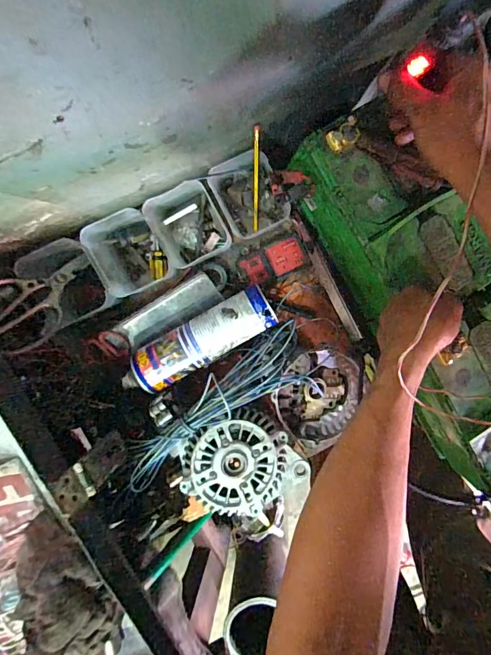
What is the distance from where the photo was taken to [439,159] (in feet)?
0.982

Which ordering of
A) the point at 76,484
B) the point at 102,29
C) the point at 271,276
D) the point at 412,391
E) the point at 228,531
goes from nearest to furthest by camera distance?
the point at 102,29 → the point at 412,391 → the point at 76,484 → the point at 271,276 → the point at 228,531

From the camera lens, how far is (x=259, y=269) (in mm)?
615

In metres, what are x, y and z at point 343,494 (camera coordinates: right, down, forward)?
(0.079, 0.124, 0.311)

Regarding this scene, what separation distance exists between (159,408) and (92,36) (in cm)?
43.8

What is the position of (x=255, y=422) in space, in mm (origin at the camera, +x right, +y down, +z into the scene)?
(23, 123, 563)

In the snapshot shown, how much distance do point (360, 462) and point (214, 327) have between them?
0.290m

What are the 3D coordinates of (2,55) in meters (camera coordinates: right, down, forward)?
(-0.124, -0.145, 0.220)

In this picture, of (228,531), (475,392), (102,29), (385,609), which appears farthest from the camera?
(228,531)

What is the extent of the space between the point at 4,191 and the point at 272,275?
346 mm

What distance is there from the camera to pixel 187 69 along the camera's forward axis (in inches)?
11.86

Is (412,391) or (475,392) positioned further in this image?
(475,392)

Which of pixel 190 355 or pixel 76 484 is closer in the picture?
pixel 76 484

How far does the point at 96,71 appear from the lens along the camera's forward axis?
26.0 cm

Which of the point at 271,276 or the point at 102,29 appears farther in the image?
the point at 271,276

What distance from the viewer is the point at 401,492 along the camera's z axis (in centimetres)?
32.5

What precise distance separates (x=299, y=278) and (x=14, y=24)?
0.478 metres

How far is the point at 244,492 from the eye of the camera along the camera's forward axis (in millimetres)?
553

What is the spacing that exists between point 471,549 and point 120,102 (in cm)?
78.5

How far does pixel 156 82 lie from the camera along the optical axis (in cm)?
30.1

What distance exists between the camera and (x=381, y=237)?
480mm

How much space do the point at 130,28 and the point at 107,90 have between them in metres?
0.060

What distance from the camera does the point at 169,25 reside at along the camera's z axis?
0.796 ft
